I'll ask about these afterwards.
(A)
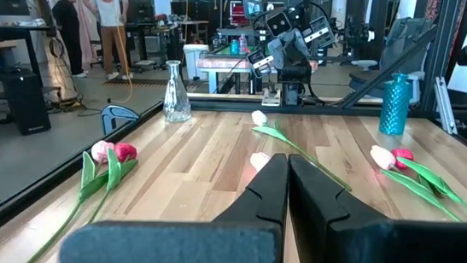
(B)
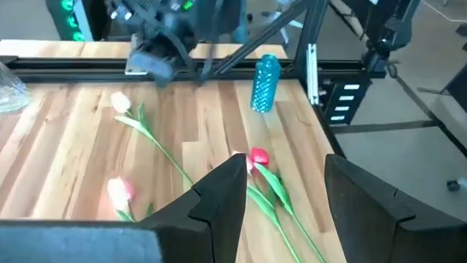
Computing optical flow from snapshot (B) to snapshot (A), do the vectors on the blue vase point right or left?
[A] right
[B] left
A
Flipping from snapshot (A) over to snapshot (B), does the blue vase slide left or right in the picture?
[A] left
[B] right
A
